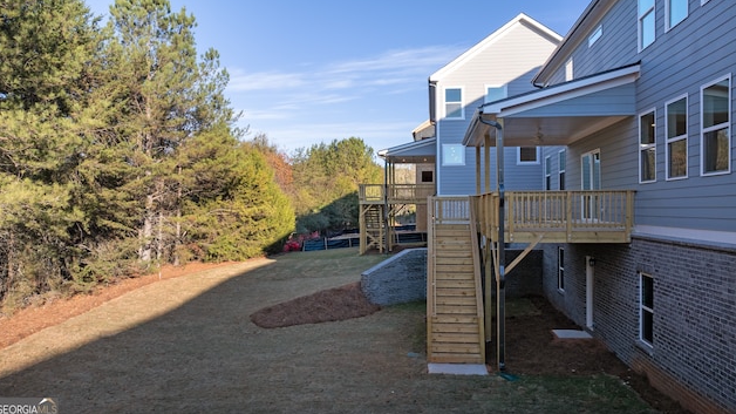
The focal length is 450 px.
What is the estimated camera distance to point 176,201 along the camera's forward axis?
77.8ft

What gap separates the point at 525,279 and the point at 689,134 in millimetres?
10529

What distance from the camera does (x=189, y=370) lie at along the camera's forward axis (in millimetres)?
9375

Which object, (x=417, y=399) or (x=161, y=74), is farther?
(x=161, y=74)

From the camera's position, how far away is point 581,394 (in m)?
7.55

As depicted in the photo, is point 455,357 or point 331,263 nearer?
point 455,357

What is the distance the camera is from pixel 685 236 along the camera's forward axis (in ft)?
23.3

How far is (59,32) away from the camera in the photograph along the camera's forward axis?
1535cm

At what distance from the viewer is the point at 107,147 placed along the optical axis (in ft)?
58.1

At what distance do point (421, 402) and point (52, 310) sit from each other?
15534 millimetres

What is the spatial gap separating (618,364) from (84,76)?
19.9 m

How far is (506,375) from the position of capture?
8.70 metres

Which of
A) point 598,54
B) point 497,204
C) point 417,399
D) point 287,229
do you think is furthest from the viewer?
point 287,229

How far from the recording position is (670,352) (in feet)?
24.0

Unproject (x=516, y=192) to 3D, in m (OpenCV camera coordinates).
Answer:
(3.02, -0.29, 9.16)

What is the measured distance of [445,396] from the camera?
7583mm

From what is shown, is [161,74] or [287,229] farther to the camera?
[287,229]

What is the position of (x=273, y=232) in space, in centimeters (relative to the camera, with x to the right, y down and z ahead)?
(-572, 157, 2739)

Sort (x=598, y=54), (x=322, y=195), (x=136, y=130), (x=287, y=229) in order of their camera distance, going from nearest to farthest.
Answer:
(x=598, y=54) → (x=136, y=130) → (x=287, y=229) → (x=322, y=195)

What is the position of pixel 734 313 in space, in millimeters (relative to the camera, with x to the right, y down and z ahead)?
(4761, 1386, 5833)

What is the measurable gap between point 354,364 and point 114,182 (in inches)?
591

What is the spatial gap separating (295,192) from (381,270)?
1117 inches

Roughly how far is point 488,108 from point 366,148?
170ft
